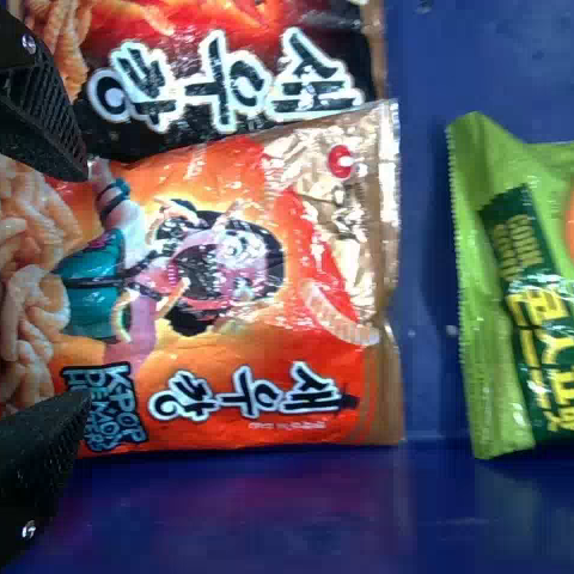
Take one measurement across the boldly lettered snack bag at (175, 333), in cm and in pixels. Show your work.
Physical size ≈ 14.3 cm
Opposite edges: (162, 154), (184, 447)
Size in the image = sqrt((184 - 162)^2 + (447 - 154)^2) = 294 px
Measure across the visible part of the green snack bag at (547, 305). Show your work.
Physical size ≈ 14.7 cm
Opposite edges: (547, 144), (547, 444)
Size in the image = 444 - 144 = 300 px
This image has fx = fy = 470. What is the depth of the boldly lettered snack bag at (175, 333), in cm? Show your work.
Depth = focal length * physical size / size in the image = 470 * 14.3 / 294 = 22.9 cm
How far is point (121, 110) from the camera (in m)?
0.236
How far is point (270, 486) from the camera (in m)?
0.210
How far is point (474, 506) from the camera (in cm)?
17.9
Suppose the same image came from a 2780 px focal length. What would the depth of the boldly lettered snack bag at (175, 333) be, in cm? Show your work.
Depth = focal length * physical size / size in the image = 2780 * 14.3 / 294 = 135.2 cm
